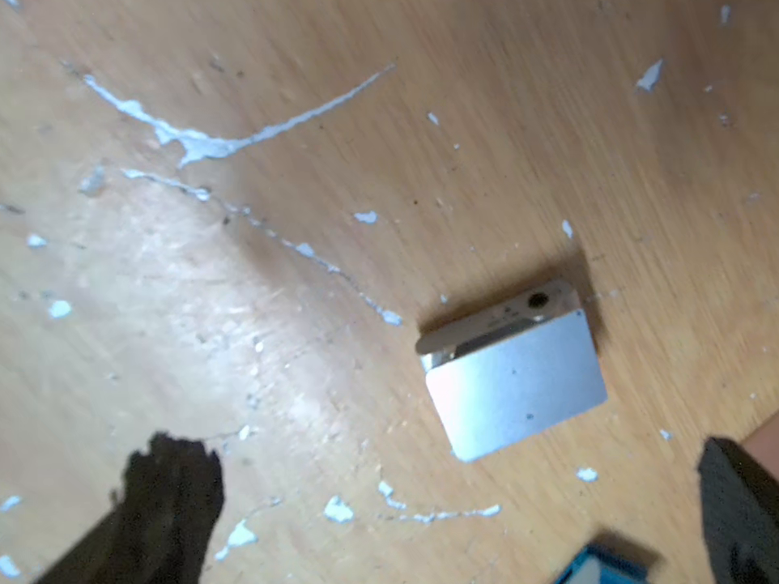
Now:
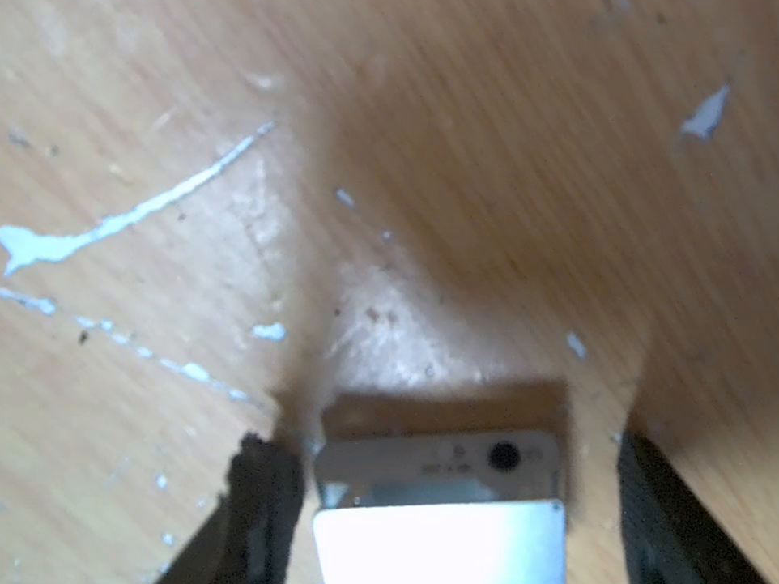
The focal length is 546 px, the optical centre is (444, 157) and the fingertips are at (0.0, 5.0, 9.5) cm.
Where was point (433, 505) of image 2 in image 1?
[503, 339]
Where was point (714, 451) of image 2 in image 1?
[648, 311]
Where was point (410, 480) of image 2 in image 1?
[482, 334]
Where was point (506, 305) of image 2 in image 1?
[527, 199]
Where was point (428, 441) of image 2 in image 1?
[486, 312]
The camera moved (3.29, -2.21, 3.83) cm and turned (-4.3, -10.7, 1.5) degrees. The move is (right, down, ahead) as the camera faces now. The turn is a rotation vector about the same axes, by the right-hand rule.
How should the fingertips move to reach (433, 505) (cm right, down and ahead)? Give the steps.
Match in image 1: (503, 339)
Lens distortion: small
Corrected for the turn = (503, 339) rotated by (4.3, 10.7, -1.5) degrees = (611, 298)
Parallax in y = 298 - 505 = -207 px
Pixels from centre = 298 - 157 = 141 px
Depth = (focal length · move down - pixels from centre · move ahead) / parallax = (546 · (-2.21) - 141 · 3.83) / (-207) = (-1206.66 - 540.03) / (-207) = -1746.69 / (-207) = 8.4 cm
Right of the camera ≈ -0.2 cm
Down from the camera ≈ 5.0 cm
Offset = (right, down, depth) - fingertips = (-0.2, 5.0, 8.4) - (0.0, 5.0, 9.5) = (-0.2, 0.0, -1.1) cm
Between the fingers? yes
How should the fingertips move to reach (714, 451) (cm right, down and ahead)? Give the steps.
Match in image 1: (648, 311)
Lens distortion: small
Corrected for the turn = (648, 311) rotated by (4.3, 10.7, -1.5) degrees = (773, 273)
Parallax in y = 273 - 451 = -178 px
Pixels from centre = 273 - 157 = 116 px
Depth = (focal length · move down - pixels from centre · move ahead) / parallax = (546 · (-2.21) - 116 · 3.83) / (-178) = (-1206.66 - 444.28) / (-178) = -1650.94 / (-178) = 9.3 cm
Right of the camera ≈ 4.6 cm
Down from the camera ≈ 4.7 cm
Offset = (right, down, depth) - fingertips = (4.6, 4.7, 9.3) - (0.0, 5.0, 9.5) = (4.6, -0.3, -0.2) cm
Between the fingers? maybe
